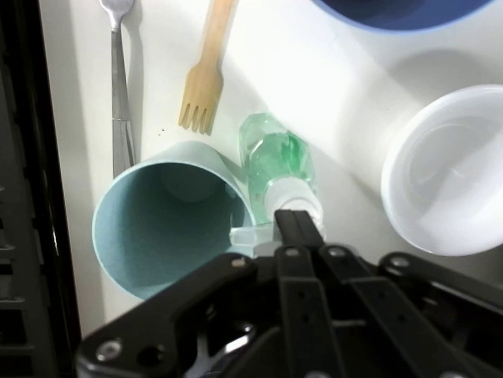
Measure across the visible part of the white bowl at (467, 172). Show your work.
True span ~ 13.6 cm
Opposite edges: (468, 87), (468, 254)
Span in the image = 254 - 87 = 167 px
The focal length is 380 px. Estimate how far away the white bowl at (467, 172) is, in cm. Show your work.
Depth = focal length * true span / span in the image = 380 * 13.6 / 167 = 30.9 cm
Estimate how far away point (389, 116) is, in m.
0.316
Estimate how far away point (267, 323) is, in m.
0.126
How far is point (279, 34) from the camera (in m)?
0.295
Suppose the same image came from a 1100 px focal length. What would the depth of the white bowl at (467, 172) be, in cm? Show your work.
Depth = focal length * true span / span in the image = 1100 * 13.6 / 167 = 89.6 cm
